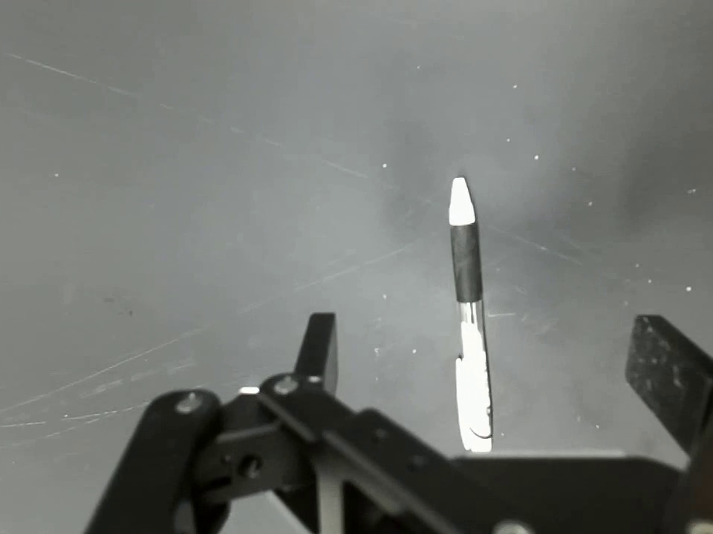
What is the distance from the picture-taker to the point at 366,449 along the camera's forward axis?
8.8cm

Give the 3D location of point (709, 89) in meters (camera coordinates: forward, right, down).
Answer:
(0.200, 0.134, -0.067)

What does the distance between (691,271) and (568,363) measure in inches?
2.51

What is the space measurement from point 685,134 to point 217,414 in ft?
0.656

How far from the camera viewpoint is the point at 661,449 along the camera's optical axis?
0.237 m

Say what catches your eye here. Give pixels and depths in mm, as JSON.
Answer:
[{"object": "pen", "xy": [466, 264], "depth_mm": 245}]

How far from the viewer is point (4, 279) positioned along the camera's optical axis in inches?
13.04

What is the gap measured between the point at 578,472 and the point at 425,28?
192 millimetres

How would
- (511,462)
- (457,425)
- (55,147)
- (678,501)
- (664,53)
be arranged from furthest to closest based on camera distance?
1. (55,147)
2. (457,425)
3. (664,53)
4. (511,462)
5. (678,501)

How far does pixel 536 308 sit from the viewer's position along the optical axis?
9.44 inches

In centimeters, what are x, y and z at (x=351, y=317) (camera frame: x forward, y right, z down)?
(26.9, -0.2, 2.5)

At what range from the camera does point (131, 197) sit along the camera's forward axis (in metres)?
0.291

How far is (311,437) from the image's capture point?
9.6 cm

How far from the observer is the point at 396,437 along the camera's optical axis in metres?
0.092

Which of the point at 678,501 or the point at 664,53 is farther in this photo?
the point at 664,53

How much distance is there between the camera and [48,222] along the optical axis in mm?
312

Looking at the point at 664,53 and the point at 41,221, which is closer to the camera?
the point at 664,53

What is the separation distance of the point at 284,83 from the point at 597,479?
0.215 metres
